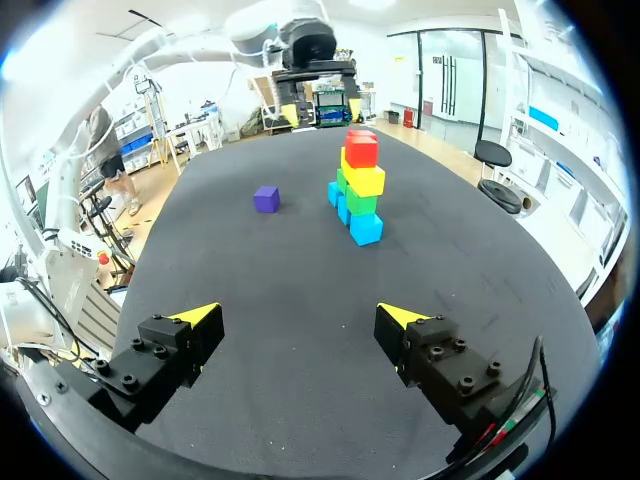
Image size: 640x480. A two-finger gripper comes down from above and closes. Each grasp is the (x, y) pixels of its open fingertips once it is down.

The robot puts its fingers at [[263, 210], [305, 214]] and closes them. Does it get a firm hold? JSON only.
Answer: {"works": false, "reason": "finger_hits_object"}

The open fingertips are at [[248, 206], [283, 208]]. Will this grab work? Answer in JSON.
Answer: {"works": true}

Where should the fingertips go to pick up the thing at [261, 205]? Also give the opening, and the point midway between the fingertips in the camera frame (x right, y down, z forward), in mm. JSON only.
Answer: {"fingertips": [[250, 202], [287, 205]], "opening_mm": 67, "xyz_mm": [-61, -47, 332]}

